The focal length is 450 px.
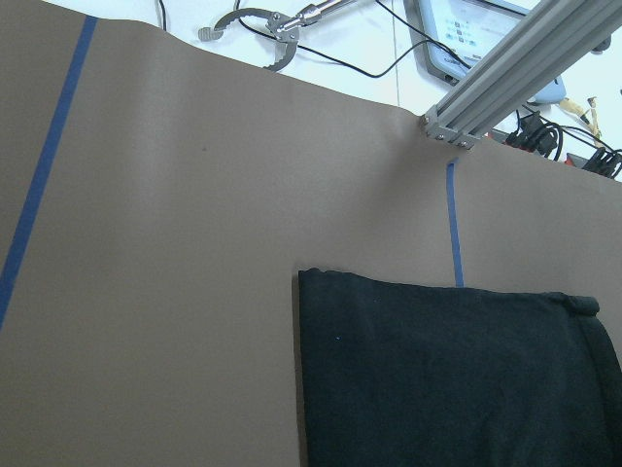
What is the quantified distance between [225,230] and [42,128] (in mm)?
169

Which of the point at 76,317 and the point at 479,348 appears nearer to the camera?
the point at 76,317

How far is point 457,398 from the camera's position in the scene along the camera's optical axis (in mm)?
416

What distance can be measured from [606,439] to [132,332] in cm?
47.9

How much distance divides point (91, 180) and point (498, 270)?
41.8 centimetres

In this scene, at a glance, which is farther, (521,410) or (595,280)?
(595,280)

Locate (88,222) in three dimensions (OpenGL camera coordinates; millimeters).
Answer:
(-175, 11, -356)

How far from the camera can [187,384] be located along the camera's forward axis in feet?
1.115

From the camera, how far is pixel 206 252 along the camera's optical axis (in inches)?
15.10

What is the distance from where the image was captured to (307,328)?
0.388 metres

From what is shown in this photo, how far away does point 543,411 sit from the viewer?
44.6cm

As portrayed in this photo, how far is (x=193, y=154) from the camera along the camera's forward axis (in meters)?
0.413

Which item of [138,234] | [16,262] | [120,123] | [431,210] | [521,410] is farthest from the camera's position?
[431,210]

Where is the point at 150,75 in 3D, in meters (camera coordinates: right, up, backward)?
(-0.152, 0.151, -0.425)

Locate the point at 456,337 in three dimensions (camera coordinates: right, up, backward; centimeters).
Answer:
(14.2, -9.9, -44.3)

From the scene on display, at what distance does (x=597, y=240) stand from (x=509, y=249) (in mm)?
159

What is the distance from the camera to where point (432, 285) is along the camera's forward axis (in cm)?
46.2

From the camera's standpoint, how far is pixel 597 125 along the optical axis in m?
0.884

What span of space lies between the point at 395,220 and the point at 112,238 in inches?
10.71

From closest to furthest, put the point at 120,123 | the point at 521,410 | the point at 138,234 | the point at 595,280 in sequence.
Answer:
the point at 138,234
the point at 120,123
the point at 521,410
the point at 595,280

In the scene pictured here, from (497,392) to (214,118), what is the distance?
0.379 m

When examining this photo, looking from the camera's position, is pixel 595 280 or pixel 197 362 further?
pixel 595 280

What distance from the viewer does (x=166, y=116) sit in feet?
1.365
